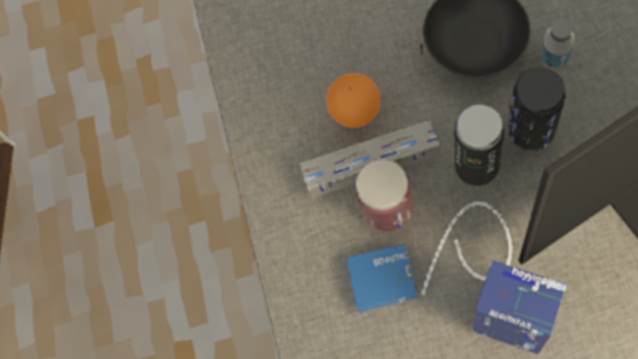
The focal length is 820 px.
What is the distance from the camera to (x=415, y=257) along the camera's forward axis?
1.17m

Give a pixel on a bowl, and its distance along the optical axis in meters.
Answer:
(476,30), 1.273 meters

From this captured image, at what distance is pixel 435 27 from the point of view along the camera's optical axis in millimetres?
1268

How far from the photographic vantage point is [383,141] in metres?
1.20

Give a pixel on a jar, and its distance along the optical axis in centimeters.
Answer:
(477, 145), 105.2 centimeters

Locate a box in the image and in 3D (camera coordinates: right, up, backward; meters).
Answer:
(517, 307), at (0.238, -0.154, -0.967)

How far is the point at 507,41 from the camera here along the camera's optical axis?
4.116 feet

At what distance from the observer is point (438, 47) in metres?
1.26

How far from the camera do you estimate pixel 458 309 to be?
1136 mm

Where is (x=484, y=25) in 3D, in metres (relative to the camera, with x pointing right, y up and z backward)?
(0.261, 0.243, -1.274)

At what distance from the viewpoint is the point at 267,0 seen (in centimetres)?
135.5

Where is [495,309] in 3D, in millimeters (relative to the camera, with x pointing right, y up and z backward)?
(212, -156, -971)

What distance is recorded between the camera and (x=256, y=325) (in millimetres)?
1897
